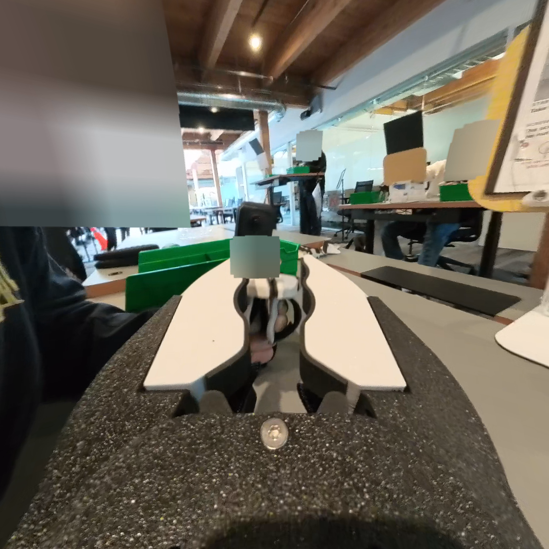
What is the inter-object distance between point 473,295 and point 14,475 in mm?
602

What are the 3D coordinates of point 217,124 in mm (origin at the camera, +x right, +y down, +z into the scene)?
(-1197, -3157, 4857)

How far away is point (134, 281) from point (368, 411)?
0.340 metres

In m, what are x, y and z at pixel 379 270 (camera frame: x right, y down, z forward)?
(0.259, -0.011, 0.566)

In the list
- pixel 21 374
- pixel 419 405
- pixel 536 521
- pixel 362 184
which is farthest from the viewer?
pixel 362 184

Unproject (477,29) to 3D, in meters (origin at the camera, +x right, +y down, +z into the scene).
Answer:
(2.456, -2.956, 2.780)

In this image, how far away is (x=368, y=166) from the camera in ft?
15.323

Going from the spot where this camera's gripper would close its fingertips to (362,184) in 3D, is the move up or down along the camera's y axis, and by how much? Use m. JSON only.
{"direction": "up", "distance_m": 1.798}

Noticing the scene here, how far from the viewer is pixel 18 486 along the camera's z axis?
172 millimetres

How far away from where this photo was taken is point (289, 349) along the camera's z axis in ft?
0.986

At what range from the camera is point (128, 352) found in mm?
70

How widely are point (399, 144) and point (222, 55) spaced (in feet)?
12.991

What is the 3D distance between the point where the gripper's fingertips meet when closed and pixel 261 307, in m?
0.084

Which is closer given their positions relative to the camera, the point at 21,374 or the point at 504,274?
the point at 21,374

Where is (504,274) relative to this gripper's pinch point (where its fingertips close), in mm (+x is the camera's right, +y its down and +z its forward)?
(2170, 14, 2033)

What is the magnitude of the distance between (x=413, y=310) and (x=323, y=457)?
1.265 feet

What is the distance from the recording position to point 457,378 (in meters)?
0.234

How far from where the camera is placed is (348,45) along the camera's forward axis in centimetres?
408.5

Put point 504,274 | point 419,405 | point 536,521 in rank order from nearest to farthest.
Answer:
point 419,405, point 536,521, point 504,274

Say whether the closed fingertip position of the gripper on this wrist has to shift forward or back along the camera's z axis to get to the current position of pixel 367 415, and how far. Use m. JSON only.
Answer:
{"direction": "back", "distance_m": 0.084}

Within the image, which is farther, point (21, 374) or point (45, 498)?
point (21, 374)

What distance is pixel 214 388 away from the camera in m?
0.065

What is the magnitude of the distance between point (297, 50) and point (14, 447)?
5.000 metres

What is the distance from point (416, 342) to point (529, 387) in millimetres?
255

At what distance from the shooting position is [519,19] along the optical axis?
98.06 inches

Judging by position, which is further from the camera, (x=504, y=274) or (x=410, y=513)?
(x=504, y=274)

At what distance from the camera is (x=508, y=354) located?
259mm
